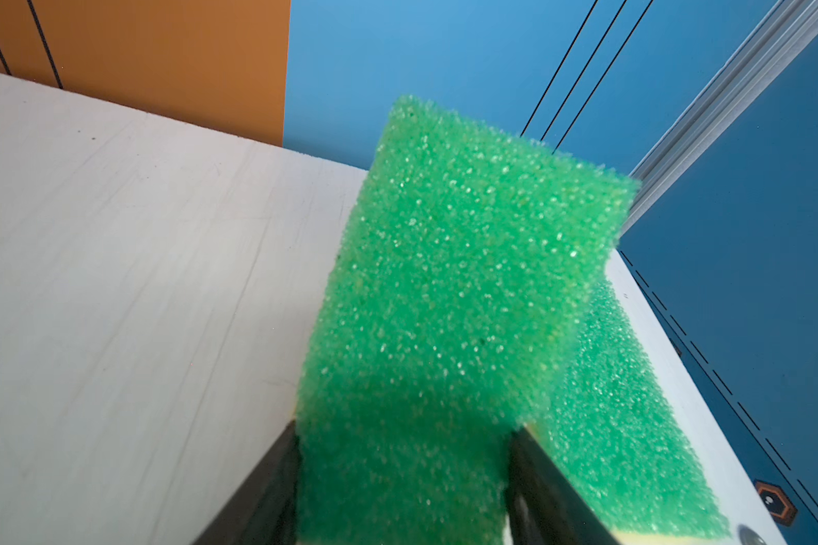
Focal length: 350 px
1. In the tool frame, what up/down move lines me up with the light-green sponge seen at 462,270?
up 1.8 in
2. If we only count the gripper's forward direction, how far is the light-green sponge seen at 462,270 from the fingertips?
approx. 0.3 in
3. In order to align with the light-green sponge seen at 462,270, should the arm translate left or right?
right
